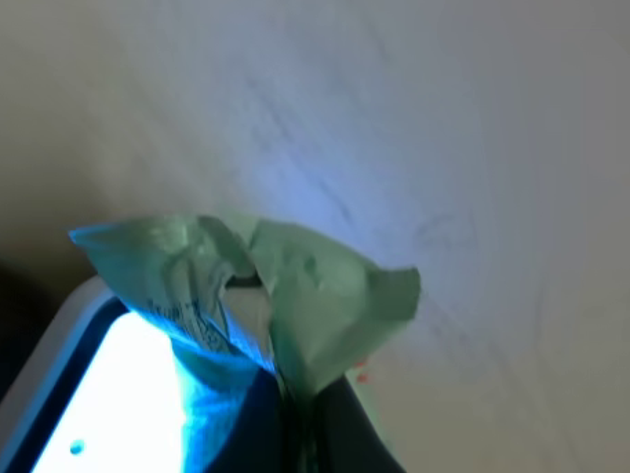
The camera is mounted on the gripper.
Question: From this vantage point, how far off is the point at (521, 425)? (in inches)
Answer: approx. 10.0 in

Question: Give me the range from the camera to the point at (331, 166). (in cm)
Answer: approx. 16.2 cm

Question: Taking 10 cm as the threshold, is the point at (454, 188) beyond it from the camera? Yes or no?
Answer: yes

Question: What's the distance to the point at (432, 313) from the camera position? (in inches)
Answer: approx. 8.1 in

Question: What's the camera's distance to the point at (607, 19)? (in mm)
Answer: approx. 133 mm

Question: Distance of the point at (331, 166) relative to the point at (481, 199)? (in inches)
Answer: approx. 2.3 in

